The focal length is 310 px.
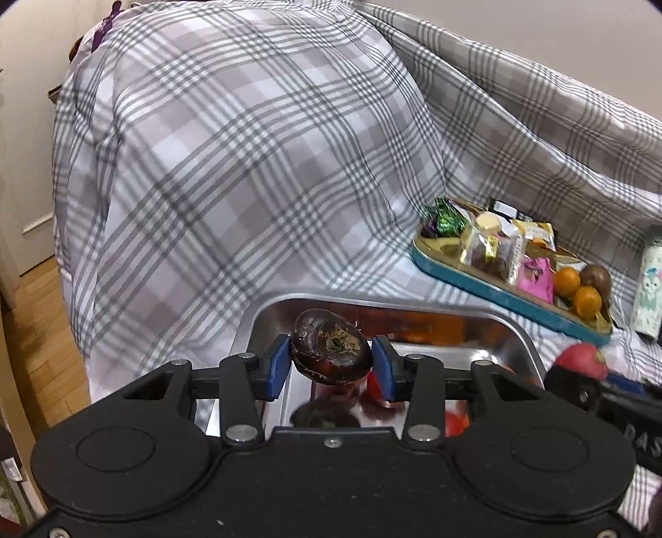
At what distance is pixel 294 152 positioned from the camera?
0.271 meters

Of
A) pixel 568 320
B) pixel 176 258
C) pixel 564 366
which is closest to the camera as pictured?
pixel 564 366

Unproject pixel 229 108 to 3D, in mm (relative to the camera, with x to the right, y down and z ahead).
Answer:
(-91, -141, 233)

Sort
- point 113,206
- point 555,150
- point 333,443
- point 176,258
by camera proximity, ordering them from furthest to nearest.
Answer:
point 555,150, point 176,258, point 113,206, point 333,443

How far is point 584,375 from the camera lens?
4.46 inches

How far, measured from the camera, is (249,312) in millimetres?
226

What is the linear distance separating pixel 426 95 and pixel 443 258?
0.297m

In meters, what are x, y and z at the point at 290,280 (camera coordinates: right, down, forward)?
(-0.044, 0.012, 0.308)

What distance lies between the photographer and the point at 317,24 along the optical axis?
12.96 inches

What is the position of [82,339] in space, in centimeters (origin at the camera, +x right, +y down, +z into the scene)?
(-23.8, 6.7, 21.4)

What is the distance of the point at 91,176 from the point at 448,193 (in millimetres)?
505

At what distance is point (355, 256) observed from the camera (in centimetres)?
34.9

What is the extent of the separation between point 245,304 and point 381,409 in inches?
6.22

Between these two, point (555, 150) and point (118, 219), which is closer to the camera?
point (118, 219)

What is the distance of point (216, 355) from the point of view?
0.808 ft

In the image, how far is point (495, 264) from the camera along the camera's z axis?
1.040 feet

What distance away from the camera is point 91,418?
0.167 feet

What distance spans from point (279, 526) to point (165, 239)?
222mm

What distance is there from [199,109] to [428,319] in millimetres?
269

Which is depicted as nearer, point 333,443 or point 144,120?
point 333,443

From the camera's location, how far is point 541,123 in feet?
1.247

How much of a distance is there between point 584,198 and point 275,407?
0.543m

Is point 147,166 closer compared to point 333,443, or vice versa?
point 333,443
